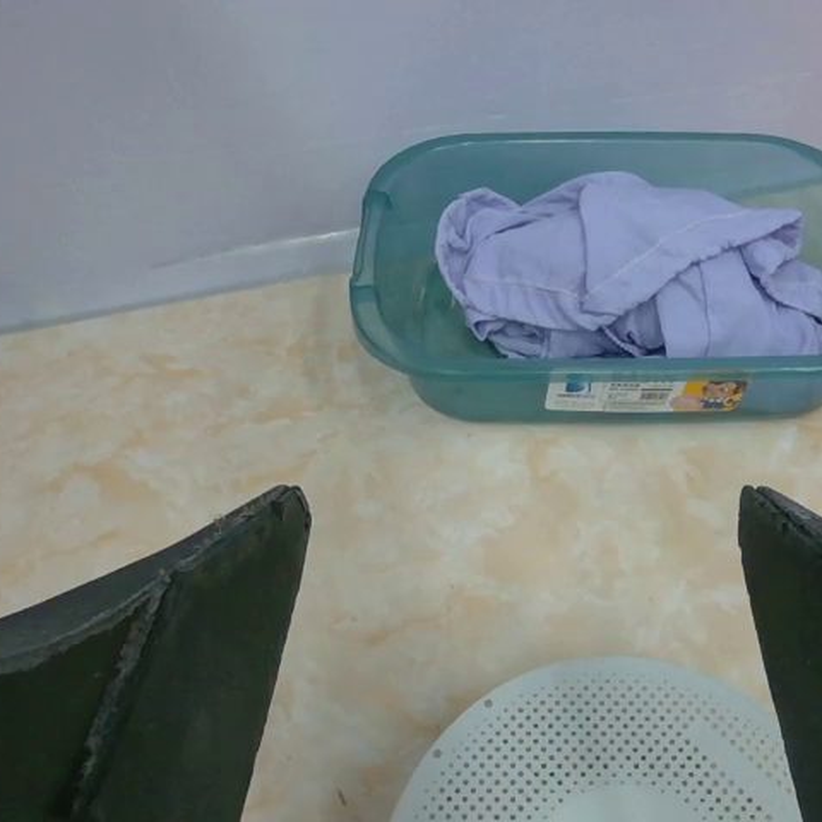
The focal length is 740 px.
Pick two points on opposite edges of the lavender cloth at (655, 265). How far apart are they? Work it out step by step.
Physical span ≈ 26.9 cm
Edge pixels: (439, 265), (805, 265)
Apparent span = 805 - 439 = 366 px
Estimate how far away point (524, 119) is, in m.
0.589
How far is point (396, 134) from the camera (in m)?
0.565
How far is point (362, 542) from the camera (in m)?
0.447
